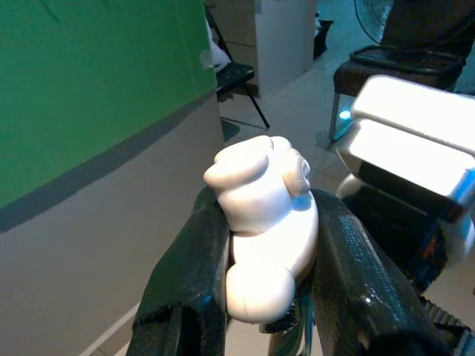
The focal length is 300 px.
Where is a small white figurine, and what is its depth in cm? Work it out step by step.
Position in the image: (257, 176)
Opposite edges: (251, 139), (281, 316)
Span in the image = √((281 − 251)² + (316 − 139)²) = 180 px
Physical span ≈ 4.7 cm
Depth = focal length × physical span / span in the image = 300 × 4.7 / 180 = 7.8 cm
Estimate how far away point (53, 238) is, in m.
0.569
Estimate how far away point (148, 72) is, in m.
0.593
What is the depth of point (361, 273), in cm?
6.1
